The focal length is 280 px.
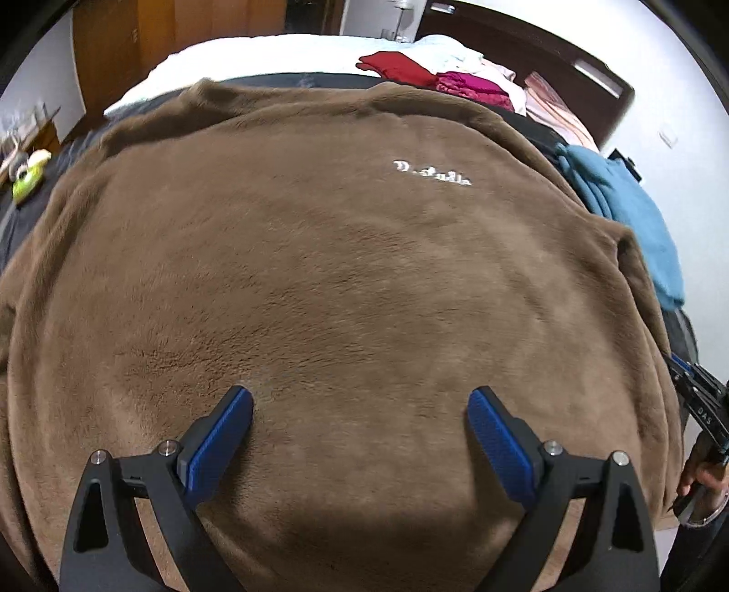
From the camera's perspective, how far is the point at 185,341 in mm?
111

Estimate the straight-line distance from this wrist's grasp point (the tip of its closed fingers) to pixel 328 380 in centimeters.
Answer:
2.0

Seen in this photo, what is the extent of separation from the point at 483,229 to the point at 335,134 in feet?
0.47

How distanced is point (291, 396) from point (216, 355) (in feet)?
0.13

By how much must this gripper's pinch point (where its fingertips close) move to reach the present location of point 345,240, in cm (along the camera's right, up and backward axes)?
(-0.7, 7.5, -2.1)

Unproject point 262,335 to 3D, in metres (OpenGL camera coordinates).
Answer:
(-0.043, -0.011, -0.120)

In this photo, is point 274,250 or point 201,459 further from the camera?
point 274,250

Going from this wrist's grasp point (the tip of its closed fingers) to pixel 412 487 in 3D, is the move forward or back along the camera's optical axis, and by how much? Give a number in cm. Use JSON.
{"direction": "back", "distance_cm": 3.0}

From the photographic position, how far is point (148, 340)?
10.7cm

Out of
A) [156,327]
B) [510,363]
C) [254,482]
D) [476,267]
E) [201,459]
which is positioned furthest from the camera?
[476,267]

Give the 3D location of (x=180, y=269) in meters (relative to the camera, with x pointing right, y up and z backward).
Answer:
(-0.095, 0.023, -0.127)

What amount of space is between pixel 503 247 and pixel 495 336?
70mm

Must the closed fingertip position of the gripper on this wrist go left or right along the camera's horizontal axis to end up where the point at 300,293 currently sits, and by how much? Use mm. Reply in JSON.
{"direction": "left", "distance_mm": 28}

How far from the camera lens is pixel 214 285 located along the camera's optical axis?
5.00 inches

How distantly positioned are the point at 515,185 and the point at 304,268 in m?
0.20

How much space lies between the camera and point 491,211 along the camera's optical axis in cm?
18.7

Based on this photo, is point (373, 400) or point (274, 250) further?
point (274, 250)

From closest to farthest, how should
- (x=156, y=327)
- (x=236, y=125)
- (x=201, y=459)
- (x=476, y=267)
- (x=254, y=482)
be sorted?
(x=201, y=459), (x=254, y=482), (x=156, y=327), (x=476, y=267), (x=236, y=125)

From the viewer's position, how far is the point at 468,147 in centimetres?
22.2

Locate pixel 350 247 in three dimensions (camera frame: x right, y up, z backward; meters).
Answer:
(-0.005, 0.035, -0.150)

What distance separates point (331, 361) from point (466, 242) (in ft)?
0.38

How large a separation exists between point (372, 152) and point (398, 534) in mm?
242

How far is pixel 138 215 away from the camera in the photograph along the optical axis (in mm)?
137

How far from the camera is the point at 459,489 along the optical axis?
3.99 inches

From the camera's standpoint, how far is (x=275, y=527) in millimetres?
83

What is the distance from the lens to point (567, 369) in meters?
0.14

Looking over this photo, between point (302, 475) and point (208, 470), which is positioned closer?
point (208, 470)
